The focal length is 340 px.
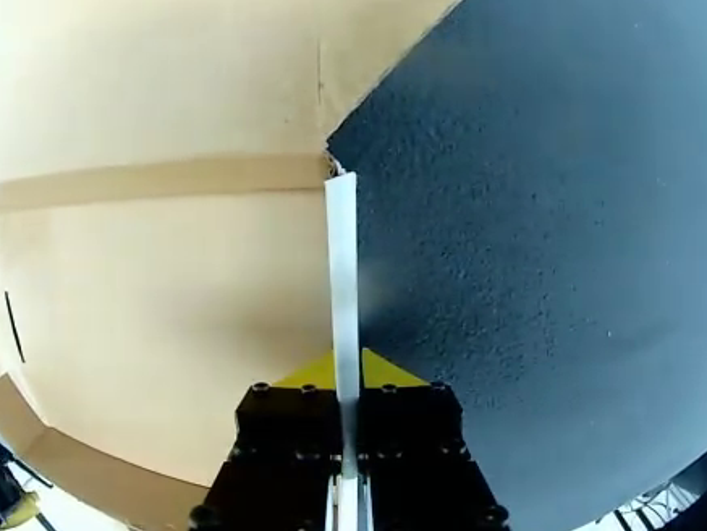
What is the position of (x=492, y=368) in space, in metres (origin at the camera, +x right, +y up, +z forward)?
(0.050, -0.038, 0.113)

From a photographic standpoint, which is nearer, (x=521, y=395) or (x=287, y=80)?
(x=287, y=80)

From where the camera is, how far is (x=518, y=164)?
0.10 meters

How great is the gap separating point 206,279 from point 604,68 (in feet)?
0.54

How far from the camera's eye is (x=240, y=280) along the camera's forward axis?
107 millimetres

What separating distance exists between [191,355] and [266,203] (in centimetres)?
6.4

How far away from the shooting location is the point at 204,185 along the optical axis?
10.1cm

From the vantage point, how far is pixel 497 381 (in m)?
0.11

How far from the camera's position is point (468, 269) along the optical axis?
105 mm

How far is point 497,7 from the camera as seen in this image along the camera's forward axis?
0.277 feet

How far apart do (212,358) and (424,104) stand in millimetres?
113

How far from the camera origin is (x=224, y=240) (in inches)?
4.11

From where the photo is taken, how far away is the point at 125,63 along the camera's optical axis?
91 mm

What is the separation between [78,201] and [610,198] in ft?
0.68

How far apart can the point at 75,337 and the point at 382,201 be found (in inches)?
5.95

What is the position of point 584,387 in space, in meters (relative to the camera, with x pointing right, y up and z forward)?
(0.099, -0.055, 0.116)

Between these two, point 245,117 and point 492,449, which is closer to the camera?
point 245,117

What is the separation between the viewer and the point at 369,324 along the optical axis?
0.360 ft

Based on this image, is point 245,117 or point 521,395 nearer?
point 245,117

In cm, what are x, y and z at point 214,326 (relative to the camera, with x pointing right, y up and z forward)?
(-4.8, -2.2, 11.1)

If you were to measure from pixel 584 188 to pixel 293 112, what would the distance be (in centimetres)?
10.2
